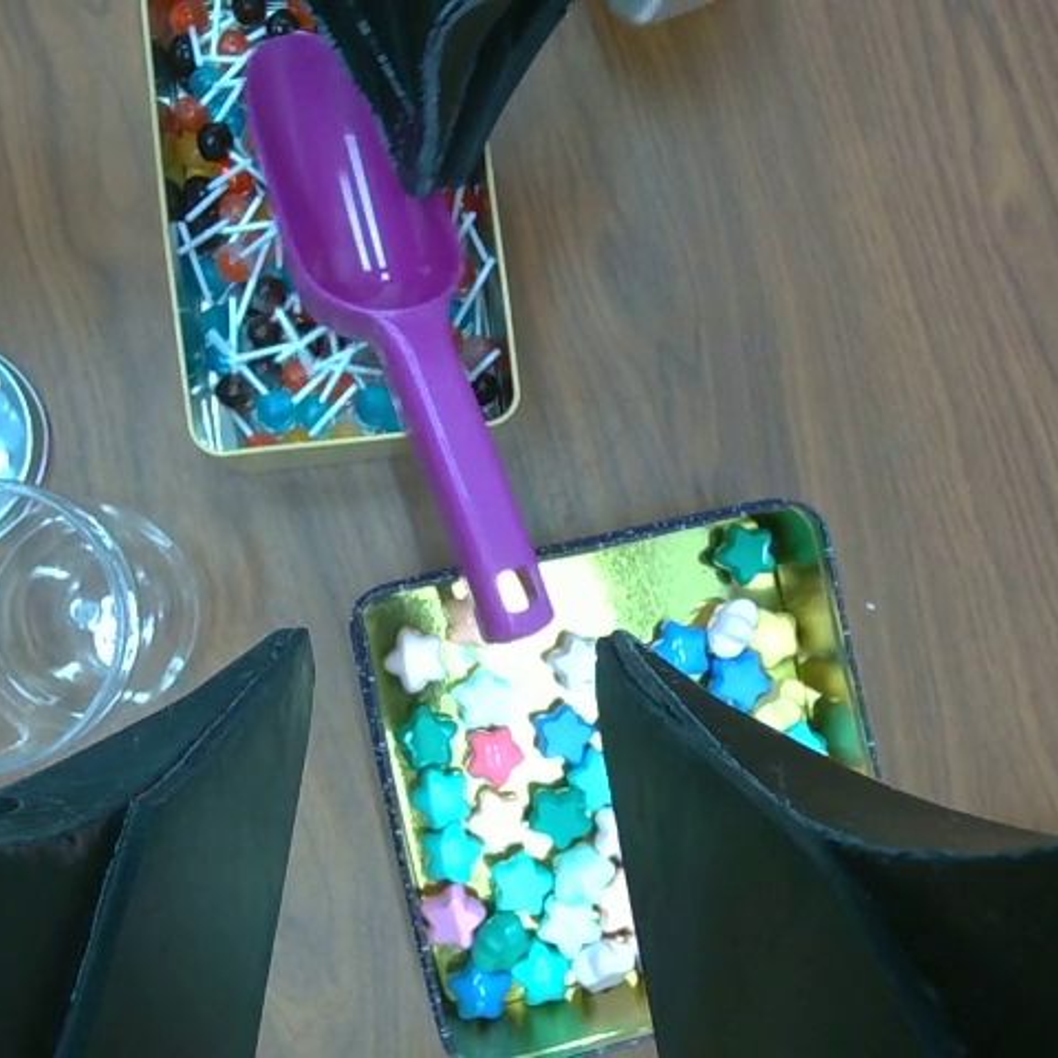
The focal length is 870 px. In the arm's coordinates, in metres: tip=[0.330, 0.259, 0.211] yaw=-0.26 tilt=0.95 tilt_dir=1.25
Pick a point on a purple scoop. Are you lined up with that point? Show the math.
Purple scoop: pixel (375, 252)
Spot straight below the gripper: (412, 623)
Gap right in the image ≈ -0.016 m
Gap up in the image ≈ 0.121 m
Image right, in the arm's axes = (cos(yaw), sin(yaw)) = (cos(-0.26), sin(-0.26)) = (0.966, -0.257)
Image up, in the arm's axes = (-sin(yaw), cos(yaw)) = (0.257, 0.966)
Move = gap right * image right + gap up * image up = -0.016 * (0.966, -0.257) + 0.121 * (0.257, 0.966) = (0.016, 0.121) m
Target = tip + move = (0.330, 0.259) + (0.016, 0.121) = (0.346, 0.380) m
Distance to move = sqrt(0.016^2 + 0.121^2) = 0.122 m
Lined up (within 0.02 m)? 0.122 >= 0.02, so no
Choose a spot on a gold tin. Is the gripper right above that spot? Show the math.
Gold tin: pixel (633, 578)
Spot straight below the gripper: (412, 623)
Gap right in the image ≈ 0.088 m
Gap up in the image ≈ 0.018 m
Image right, in the arm's axes = (cos(yaw), sin(yaw)) = (cos(-0.26), sin(-0.26)) = (0.966, -0.257)
Image up, in the arm's axes = (-sin(yaw), cos(yaw)) = (0.257, 0.966)
Move = gap right * image right + gap up * image up = 0.088 * (0.966, -0.257) + 0.018 * (0.257, 0.966) = (0.090, -0.005) m
Target = tip + move = (0.330, 0.259) + (0.090, -0.005) = (0.420, 0.254) m
Distance to move = sqrt(0.090^2 + (-0.005)^2) = 0.090 m
Lined up (within 0.02 m)? 0.090 >= 0.02, so no
